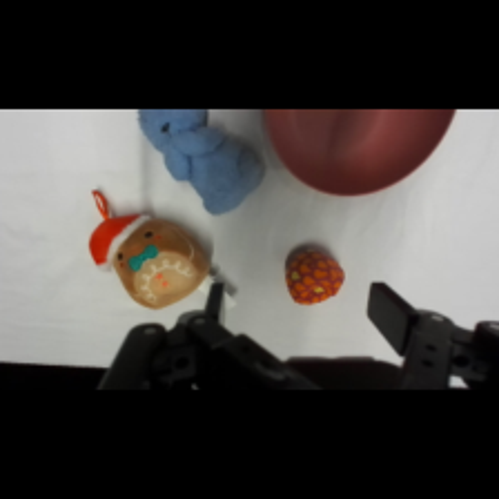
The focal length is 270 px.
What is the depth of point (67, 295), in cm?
38.8
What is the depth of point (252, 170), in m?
0.278
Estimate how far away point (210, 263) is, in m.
0.370
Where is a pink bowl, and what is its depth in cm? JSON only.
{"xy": [333, 152], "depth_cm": 31.3}
